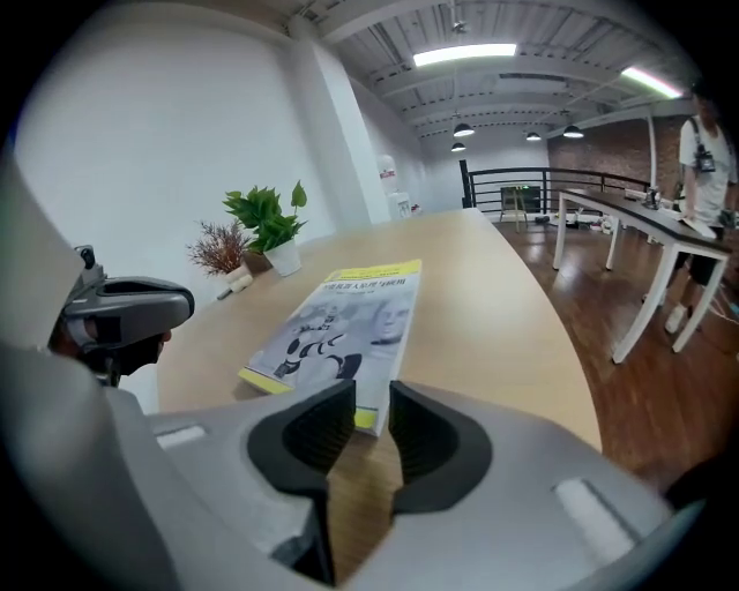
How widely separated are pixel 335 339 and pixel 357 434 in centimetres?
9.7

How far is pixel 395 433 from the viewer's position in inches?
3.55

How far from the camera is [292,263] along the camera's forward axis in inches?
20.36

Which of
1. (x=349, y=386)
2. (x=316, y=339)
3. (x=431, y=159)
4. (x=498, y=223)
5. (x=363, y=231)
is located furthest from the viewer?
(x=431, y=159)

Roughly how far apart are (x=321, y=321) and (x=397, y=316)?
0.100m

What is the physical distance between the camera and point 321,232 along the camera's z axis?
1.262 metres

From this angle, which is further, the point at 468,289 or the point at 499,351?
the point at 468,289

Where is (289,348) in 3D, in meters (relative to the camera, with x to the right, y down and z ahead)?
(-0.098, 0.064, 0.191)

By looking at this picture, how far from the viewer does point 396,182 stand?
74.30 inches

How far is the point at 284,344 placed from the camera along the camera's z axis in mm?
199

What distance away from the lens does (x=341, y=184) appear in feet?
4.171

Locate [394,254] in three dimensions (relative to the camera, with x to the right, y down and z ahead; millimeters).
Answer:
(52, -93, 394)

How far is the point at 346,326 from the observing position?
7.84 inches

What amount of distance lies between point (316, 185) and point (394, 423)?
1.499 m

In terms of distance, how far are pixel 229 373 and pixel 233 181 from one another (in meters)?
0.959

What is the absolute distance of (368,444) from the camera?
0.331 ft

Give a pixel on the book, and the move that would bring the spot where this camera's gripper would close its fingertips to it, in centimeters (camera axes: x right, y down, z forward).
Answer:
[348,329], offset (-2.0, -1.3, 8.7)

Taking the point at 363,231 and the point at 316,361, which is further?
the point at 363,231
